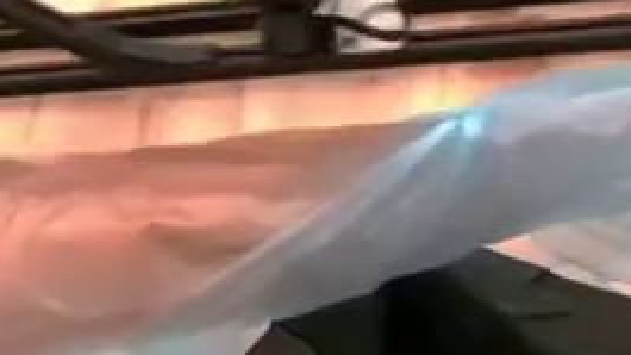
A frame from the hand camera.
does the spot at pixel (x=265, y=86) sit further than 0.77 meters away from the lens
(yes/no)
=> No
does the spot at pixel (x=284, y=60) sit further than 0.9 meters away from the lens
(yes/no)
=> No
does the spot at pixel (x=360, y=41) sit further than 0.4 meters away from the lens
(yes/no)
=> Yes
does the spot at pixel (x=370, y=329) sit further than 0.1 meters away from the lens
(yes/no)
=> No
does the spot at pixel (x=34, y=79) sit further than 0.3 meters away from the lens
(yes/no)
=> Yes
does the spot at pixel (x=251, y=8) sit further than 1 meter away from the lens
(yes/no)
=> No
